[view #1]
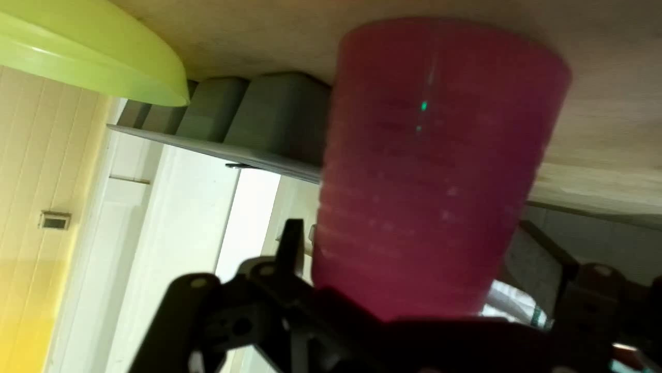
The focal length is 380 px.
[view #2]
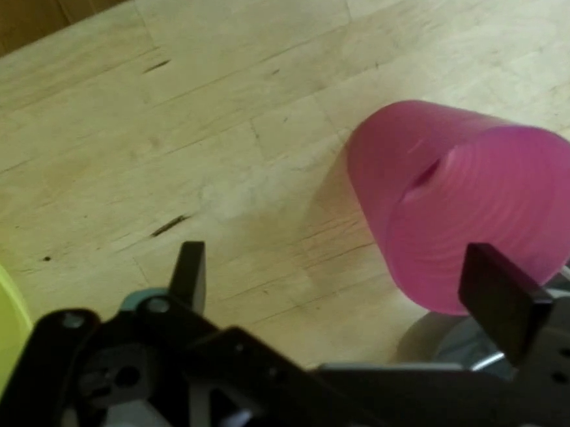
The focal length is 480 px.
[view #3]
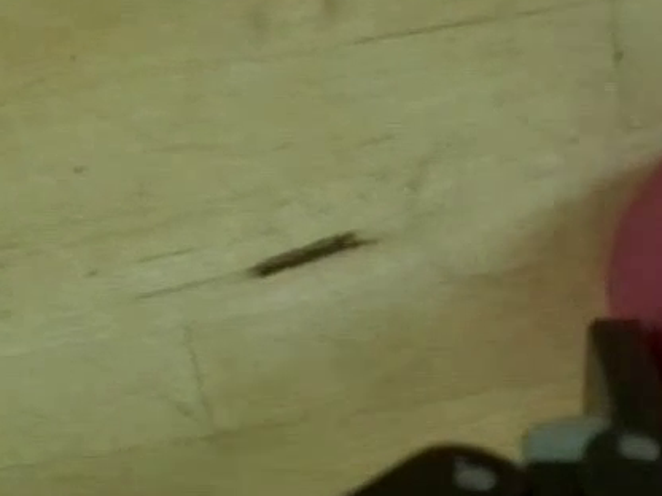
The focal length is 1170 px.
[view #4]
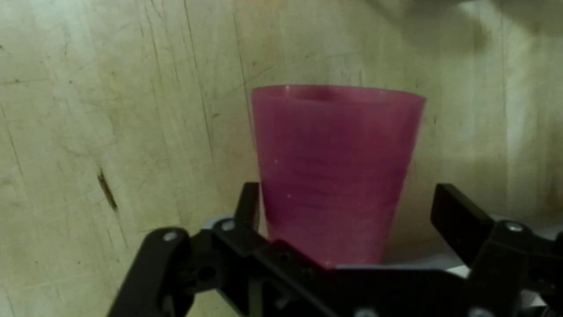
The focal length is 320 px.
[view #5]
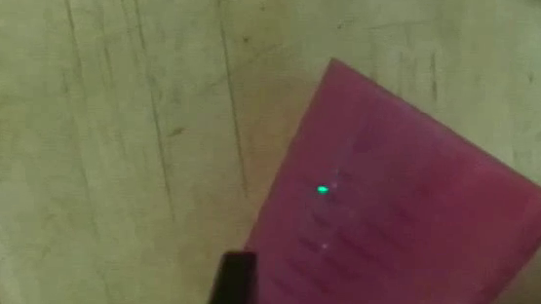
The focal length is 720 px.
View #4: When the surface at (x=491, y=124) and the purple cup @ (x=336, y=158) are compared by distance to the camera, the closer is the purple cup @ (x=336, y=158).
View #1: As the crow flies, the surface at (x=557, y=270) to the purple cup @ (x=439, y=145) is 0.065 m.
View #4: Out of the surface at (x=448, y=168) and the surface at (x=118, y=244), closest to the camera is the surface at (x=118, y=244).
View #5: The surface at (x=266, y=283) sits 0.178 m from the camera.
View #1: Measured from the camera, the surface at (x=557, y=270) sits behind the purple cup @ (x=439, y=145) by 0.025 m.
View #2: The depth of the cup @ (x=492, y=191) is 0.226 m.
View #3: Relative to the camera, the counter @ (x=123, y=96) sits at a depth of 0.206 m.
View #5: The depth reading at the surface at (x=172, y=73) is 0.214 m.
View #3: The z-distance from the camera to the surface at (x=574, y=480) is 0.126 m.
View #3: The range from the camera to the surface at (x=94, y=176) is 0.211 m.
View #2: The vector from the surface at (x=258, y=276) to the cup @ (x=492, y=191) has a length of 0.126 m.
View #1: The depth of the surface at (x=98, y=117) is 2.242 m.
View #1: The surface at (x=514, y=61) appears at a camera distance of 0.094 m.
